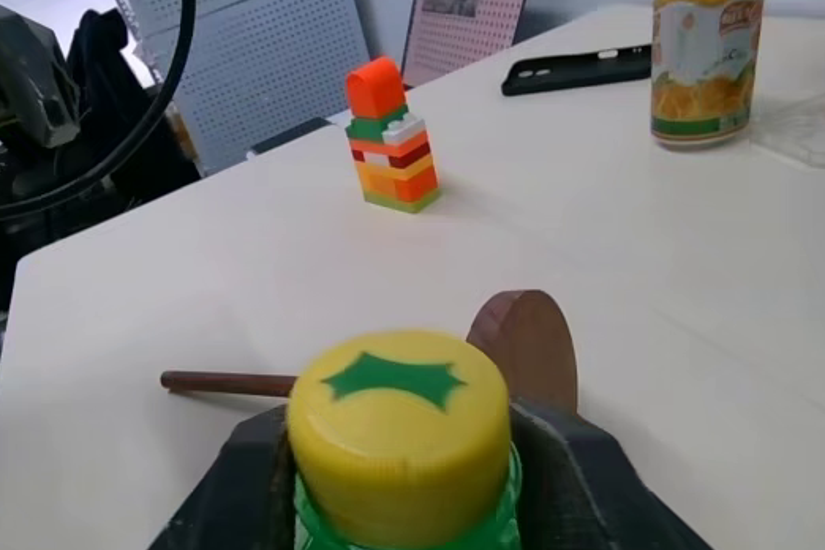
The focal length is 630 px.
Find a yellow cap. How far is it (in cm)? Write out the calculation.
Position in the image: (399, 416)
Edge pixels: (290, 440), (509, 440)
Size in pixels = 509 - 290 = 219 px
True size ≈ 2.7 cm
Distance from the camera = focal length × true size / size in pixels = 630 × 2.7 / 219 = 7.8 cm
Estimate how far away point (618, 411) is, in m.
0.279
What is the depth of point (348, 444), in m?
0.073
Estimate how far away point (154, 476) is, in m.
0.335
